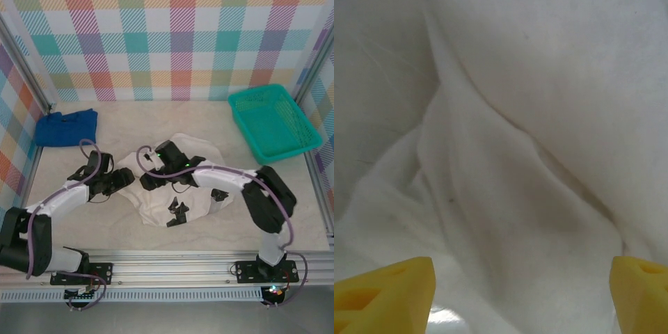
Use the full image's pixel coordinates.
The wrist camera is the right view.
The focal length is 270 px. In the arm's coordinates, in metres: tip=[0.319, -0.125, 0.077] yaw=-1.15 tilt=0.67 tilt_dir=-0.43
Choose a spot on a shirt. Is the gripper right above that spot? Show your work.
Shirt: pixel (531, 139)
Spot straight below the gripper: (482, 244)
Error right in the picture ≈ 0.022 m
Error up in the picture ≈ 0.047 m
Picture right, in the arm's axes = (cos(yaw), sin(yaw)) = (cos(-1.15), sin(-1.15)) = (0.408, -0.913)
Picture up, in the arm's axes = (-sin(yaw), cos(yaw)) = (0.913, 0.408)
Move = error right * picture right + error up * picture up = 0.022 * (0.408, -0.913) + 0.047 * (0.913, 0.408) = (0.052, -0.001) m
Target = tip + move = (0.319, -0.125) + (0.052, -0.001) = (0.371, -0.126) m
Length of the move = sqrt(0.052^2 + (-0.001)^2) = 0.052 m
Lined up (within 0.02 m)? 0.052 >= 0.02, so no
